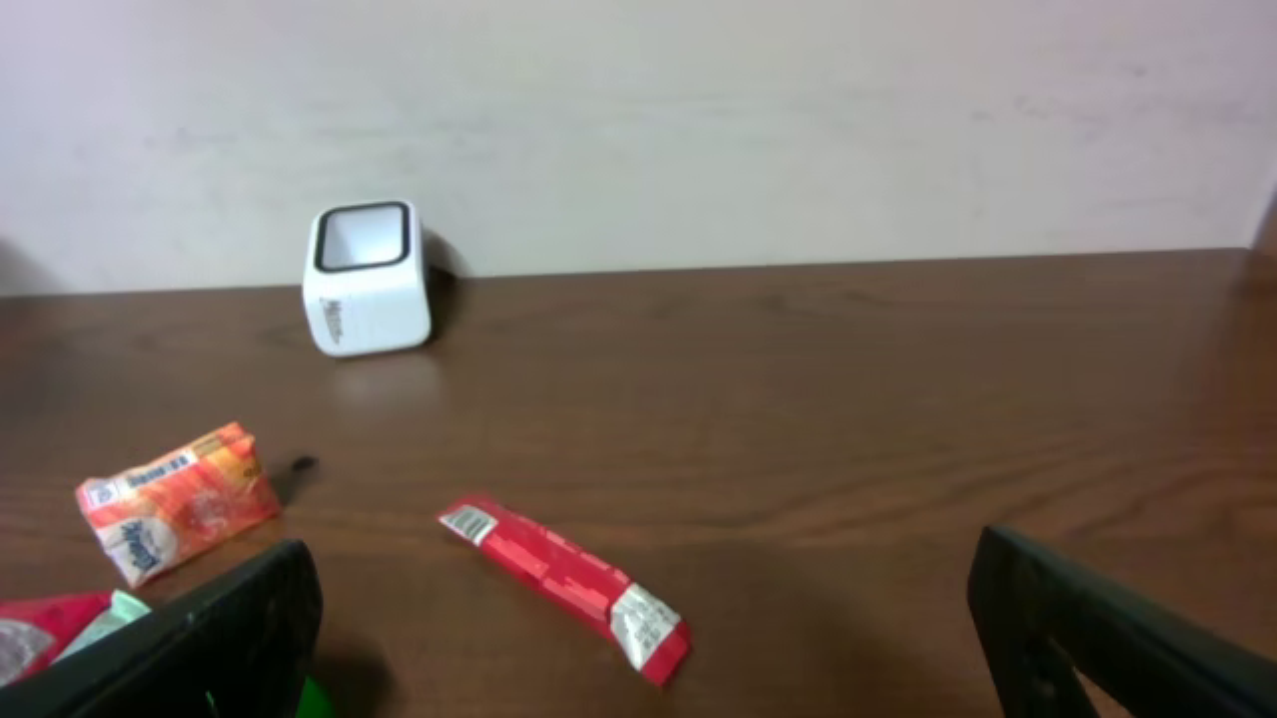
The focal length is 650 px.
[request] If you pull the white barcode scanner toward the centre of the photo, on which side of it are you, right or left?
Options: right | left
[reply] right
[request] Say someone nudges the white barcode scanner straight toward the middle of the picture. Would it slide right or left?
Options: left | right
[reply] right
